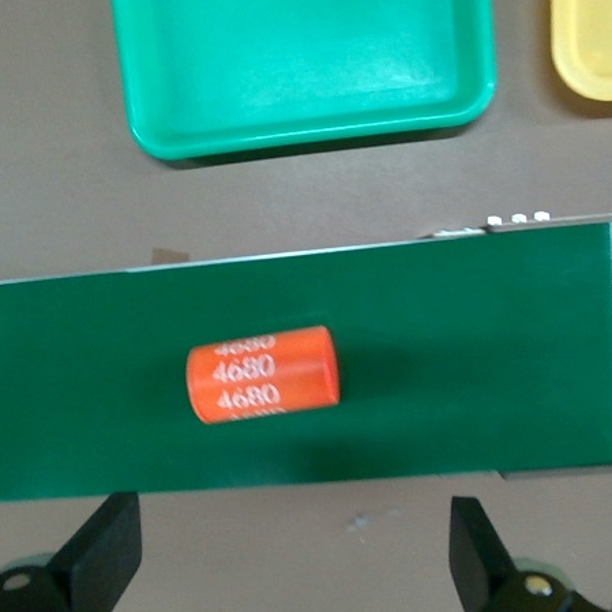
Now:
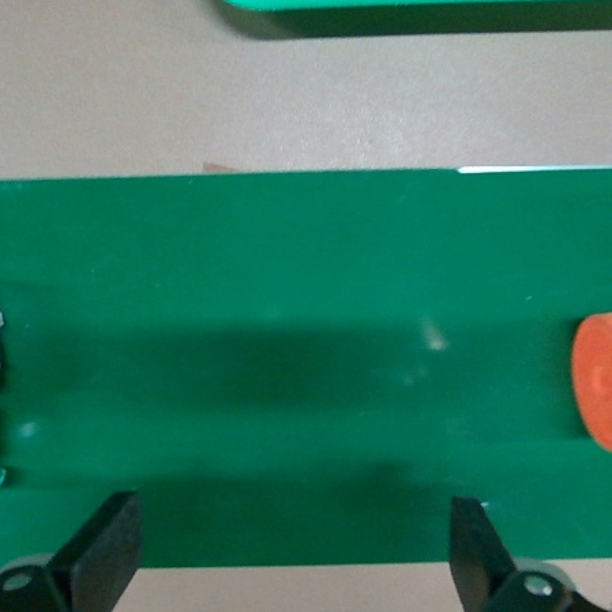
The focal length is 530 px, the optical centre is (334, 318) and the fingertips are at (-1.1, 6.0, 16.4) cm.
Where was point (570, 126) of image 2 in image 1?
[381, 206]
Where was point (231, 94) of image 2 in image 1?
[165, 204]
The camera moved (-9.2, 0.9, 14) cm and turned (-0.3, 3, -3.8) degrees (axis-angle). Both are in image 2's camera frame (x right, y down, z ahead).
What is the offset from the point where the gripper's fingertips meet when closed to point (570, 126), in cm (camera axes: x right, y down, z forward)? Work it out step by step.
Match in image 1: (381, 206)
Lens distortion: small
Corrected for the turn = (381, 206) rotated by (0.3, -3, 3.8) degrees = (361, 206)
Shift in x = 361 − 570 = -209 px
Pixels from centre = 361 − 334 = 27 px
Depth = (focal length × move right − pixels from centre × move ahead) ÷ shift = (530 × (-9.2) − 27 × 14) ÷ (-209) = (-4876 − 378) ÷ (-209) = -5254 ÷ (-209) = 25.1 cm
Right of the camera ≈ 11.3 cm
Down from the camera ≈ -9.3 cm
Offset = (right, down, depth) − fingertips = (11.3, -9.3, 25.1) − (-1.1, 6.0, 16.4) = (12.4, -15.3, 8.7) cm
Would the fingertips close on that exact spot? no
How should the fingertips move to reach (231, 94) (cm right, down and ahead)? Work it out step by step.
Match in image 1: (165, 204)
Lens distortion: small
Corrected for the turn = (165, 204) rotated by (0.3, -3, 3.8) degrees = (142, 187)
Shift in y = 187 − 94 = 93 px
Pixels from centre = 187 − 318 = -131 px
Depth = (focal length × move down − pixels from centre × move ahead) ÷ shift = (530 × 0.9 − (-131) × 14) ÷ 93 = (477 − (-1834)) ÷ 93 = 2311 ÷ 93 = 24.8 cm
Right of the camera = (x − centre x) × depth ÷ focal length = (231 − 334) × 24.8 ÷ 530 = -4.8 cm
Down from the camera = (y − centre y) × depth ÷ focal length = (94 − 318) × 24.8 ÷ 530 = -10.5 cm
Offset = (right, down, depth) − fingertips = (-4.8, -10.5, 24.8) − (-1.1, 6.0, 16.4) = (-3.7, -16.5, 8.4) cm
Would the fingertips close on that exact spot? no
